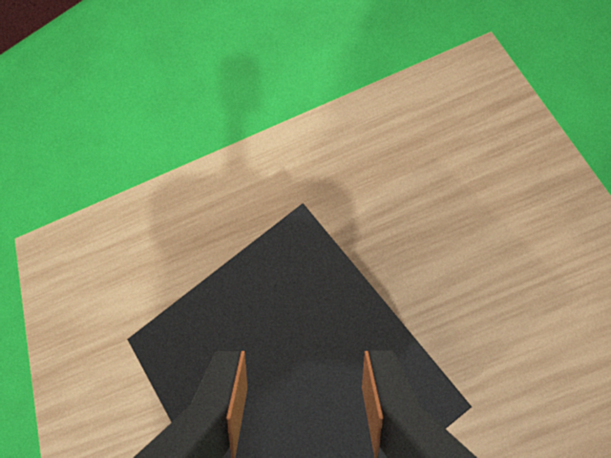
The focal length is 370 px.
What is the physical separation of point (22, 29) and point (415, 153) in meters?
0.495

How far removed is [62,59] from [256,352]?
373 millimetres

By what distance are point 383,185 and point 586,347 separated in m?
0.164

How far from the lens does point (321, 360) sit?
0.166m

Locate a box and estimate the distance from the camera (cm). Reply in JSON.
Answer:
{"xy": [290, 345], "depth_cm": 17.0}

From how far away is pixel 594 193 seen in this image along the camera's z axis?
253 mm

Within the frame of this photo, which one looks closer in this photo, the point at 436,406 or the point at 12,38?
the point at 436,406

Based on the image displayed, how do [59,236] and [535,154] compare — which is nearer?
[535,154]

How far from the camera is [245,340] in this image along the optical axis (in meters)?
0.174

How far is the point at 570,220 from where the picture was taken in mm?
251

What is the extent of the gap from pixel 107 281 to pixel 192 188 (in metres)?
0.099

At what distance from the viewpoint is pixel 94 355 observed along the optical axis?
278 millimetres

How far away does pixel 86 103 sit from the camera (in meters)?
0.349

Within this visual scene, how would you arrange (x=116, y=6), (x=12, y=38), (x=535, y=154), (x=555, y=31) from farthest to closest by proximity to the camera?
(x=12, y=38) > (x=116, y=6) > (x=555, y=31) > (x=535, y=154)

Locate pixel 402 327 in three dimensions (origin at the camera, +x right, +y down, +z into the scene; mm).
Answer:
(43, 44, 164)

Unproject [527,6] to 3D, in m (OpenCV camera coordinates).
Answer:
(0.181, -0.182, 0.303)

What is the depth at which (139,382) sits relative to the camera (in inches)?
10.50

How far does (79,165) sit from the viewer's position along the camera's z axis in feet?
1.082
